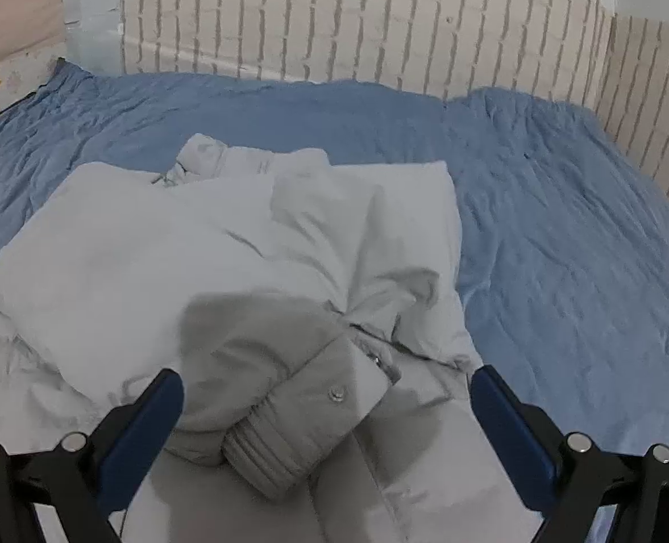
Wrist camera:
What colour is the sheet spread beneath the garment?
Blue
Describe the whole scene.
A pale, puffy garment with a sleeve folded across its front lies on rumpled bedding. Striped fabric lines the back of the scene, and two dark gripper fingers reach in from the lower left and lower right.
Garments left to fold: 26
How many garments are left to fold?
26 garments
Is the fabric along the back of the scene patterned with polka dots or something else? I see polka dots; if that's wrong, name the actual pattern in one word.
Stripes
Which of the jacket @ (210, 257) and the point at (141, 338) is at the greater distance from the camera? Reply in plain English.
Measured from the camera, the farther of the jacket @ (210, 257) and the point at (141, 338) is the jacket @ (210, 257).
